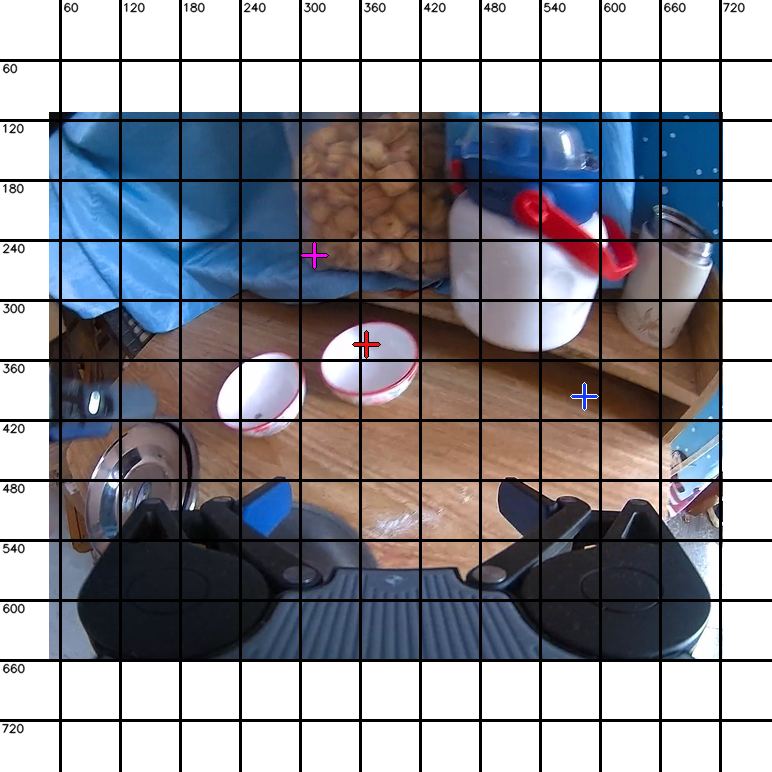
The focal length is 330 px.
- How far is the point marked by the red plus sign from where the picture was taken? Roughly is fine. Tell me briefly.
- Somewhere near 0.31 m.
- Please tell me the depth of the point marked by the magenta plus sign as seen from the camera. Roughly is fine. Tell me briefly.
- Maybe 0.31 m.
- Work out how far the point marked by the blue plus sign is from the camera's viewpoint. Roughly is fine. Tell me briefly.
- Roughly 0.27 m from the viewpoint.
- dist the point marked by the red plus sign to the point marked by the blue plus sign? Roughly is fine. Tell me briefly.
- ~0.22 m
